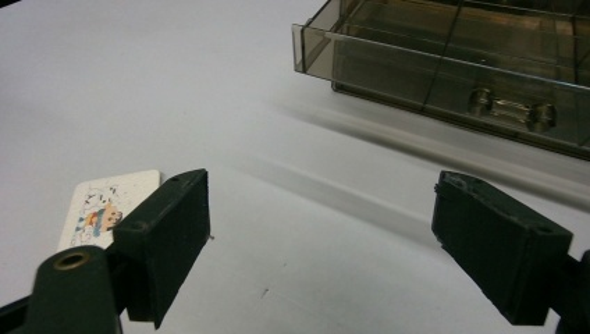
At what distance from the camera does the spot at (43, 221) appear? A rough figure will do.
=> Approximately 20 cm
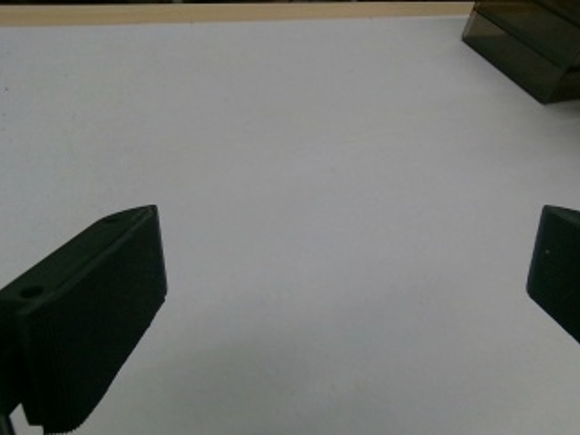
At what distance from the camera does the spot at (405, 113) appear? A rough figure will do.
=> Approximately 32 cm
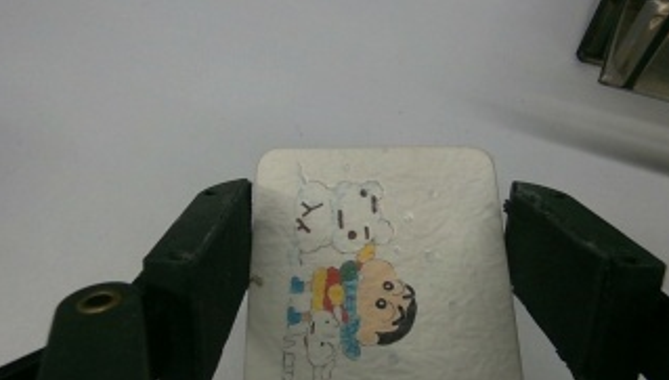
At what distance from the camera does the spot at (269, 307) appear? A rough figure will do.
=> Approximately 9 cm
